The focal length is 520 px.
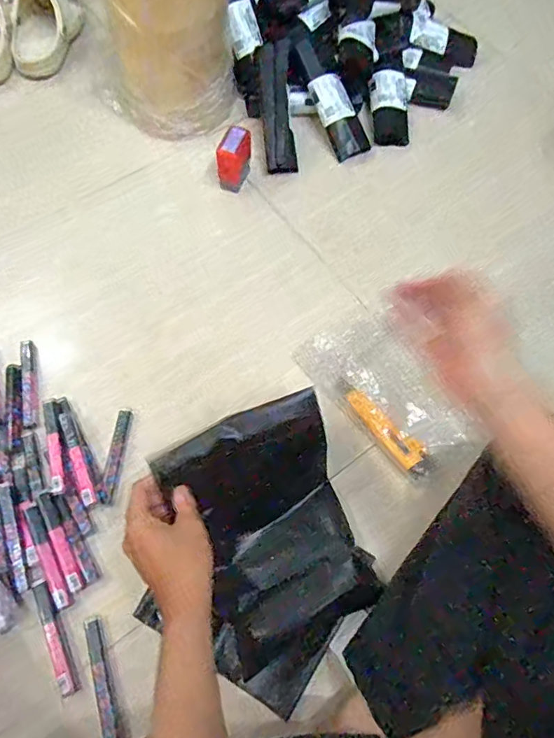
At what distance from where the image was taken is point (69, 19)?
95.2 centimetres

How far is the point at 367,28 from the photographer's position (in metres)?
0.90

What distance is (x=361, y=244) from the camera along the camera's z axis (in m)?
0.84

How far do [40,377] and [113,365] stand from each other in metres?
0.10

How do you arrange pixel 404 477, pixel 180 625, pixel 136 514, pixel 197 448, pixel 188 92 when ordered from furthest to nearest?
pixel 188 92
pixel 404 477
pixel 197 448
pixel 136 514
pixel 180 625

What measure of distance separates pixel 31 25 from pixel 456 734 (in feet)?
4.01

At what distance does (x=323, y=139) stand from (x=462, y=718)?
2.766 feet

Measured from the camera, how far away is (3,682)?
557 mm

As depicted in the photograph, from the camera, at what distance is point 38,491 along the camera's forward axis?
0.64 m

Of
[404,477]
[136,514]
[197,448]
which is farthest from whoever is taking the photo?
[404,477]

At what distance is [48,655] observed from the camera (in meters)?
0.57

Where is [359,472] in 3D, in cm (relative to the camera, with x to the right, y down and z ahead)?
(10.8, 13.5, 67.9)

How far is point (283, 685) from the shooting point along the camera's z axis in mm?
574

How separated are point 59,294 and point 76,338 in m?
0.10

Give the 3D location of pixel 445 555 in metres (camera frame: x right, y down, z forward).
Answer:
(0.178, 0.198, 0.551)

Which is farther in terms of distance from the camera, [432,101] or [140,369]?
[432,101]

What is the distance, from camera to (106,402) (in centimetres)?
70.6

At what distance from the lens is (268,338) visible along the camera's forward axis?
0.74 meters

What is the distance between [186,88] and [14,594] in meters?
0.76

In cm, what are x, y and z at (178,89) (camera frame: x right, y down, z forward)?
(-15.5, -44.1, 82.8)

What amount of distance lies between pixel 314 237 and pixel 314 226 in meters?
0.02

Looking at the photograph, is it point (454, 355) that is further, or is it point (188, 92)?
point (188, 92)

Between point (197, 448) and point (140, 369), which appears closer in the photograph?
point (197, 448)
